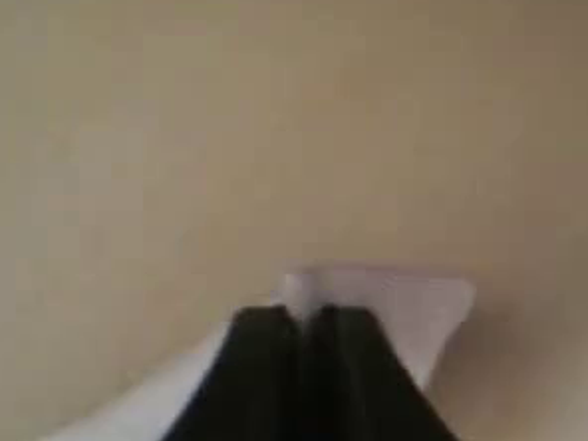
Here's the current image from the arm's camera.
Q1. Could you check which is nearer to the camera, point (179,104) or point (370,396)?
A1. point (370,396)

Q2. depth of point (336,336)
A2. 108 millimetres

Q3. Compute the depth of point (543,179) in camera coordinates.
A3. 162 millimetres

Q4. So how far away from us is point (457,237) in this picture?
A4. 166 millimetres

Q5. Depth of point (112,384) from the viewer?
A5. 185 millimetres

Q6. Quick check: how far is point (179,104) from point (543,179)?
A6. 72 millimetres

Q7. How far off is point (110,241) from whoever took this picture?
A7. 191 millimetres

